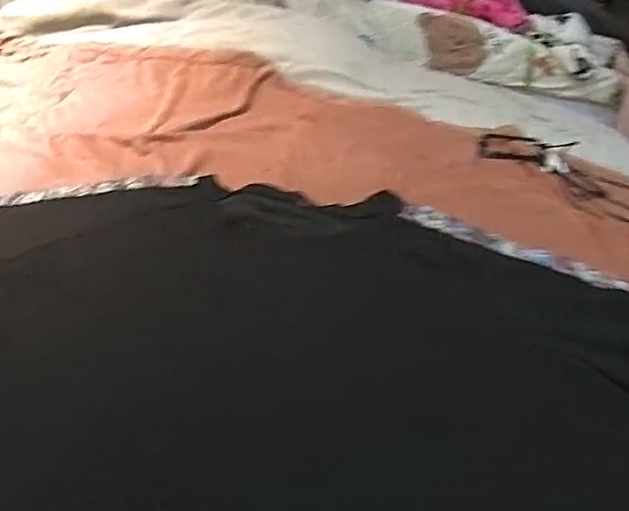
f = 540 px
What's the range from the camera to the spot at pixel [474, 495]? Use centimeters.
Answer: 25.8 centimeters
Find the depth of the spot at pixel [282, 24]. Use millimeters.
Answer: 938 millimeters
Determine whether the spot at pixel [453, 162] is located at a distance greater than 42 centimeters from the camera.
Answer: yes
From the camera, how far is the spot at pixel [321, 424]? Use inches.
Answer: 11.1 inches
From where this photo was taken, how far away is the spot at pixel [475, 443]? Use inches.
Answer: 11.4 inches
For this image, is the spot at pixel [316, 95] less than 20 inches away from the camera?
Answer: no
